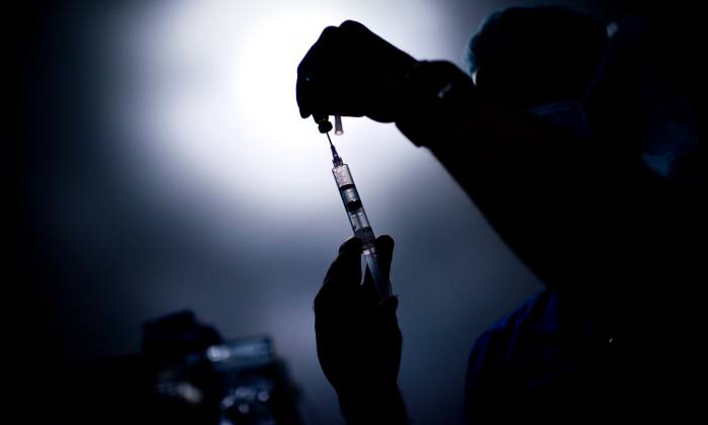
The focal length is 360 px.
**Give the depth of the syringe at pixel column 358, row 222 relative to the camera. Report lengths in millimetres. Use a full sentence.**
The syringe at pixel column 358, row 222 has a depth from the camera of 294 mm.

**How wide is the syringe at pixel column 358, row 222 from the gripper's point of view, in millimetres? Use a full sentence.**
The physical width of the syringe at pixel column 358, row 222 comes out to 14 mm.

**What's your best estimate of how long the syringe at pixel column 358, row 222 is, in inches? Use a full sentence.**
Physically, the syringe at pixel column 358, row 222 is about 5.7 in in length.

